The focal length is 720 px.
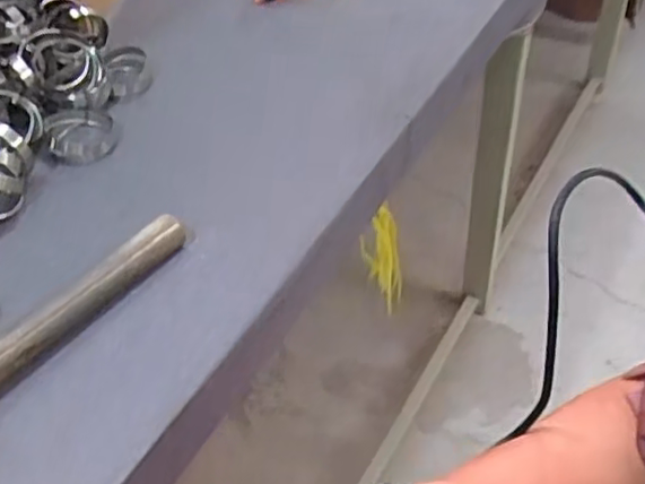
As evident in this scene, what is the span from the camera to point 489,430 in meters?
1.289

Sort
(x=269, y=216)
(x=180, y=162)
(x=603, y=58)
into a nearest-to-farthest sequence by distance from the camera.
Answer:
1. (x=180, y=162)
2. (x=269, y=216)
3. (x=603, y=58)

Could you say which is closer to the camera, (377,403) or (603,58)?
(377,403)

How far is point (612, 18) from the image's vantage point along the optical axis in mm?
2009

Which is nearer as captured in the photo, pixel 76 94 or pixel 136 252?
pixel 136 252

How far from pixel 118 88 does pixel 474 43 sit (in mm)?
425

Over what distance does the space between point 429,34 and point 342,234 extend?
27.01 inches

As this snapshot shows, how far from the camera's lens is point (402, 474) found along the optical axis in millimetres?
1224

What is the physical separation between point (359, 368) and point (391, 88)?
21.19 inches

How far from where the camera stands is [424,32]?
1.194m

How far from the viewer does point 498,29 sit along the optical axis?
3.060 feet

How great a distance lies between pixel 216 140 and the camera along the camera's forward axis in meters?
1.019

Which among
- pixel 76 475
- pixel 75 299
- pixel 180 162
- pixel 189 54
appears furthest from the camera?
pixel 180 162

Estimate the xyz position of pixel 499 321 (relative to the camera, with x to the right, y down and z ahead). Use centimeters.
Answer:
(33.2, 14.9, 139.1)

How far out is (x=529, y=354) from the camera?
1.338m

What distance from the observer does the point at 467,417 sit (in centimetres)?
128.8

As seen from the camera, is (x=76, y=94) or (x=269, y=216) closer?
(x=76, y=94)

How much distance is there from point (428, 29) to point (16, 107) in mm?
720

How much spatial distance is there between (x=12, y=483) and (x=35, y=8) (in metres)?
0.568

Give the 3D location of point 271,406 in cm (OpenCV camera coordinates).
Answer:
(-9.4, 30.1, 132.1)

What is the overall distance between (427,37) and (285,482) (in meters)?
0.782

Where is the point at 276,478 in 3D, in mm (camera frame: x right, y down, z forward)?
(-79, 397, 1219)

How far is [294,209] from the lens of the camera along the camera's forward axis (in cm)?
121.0
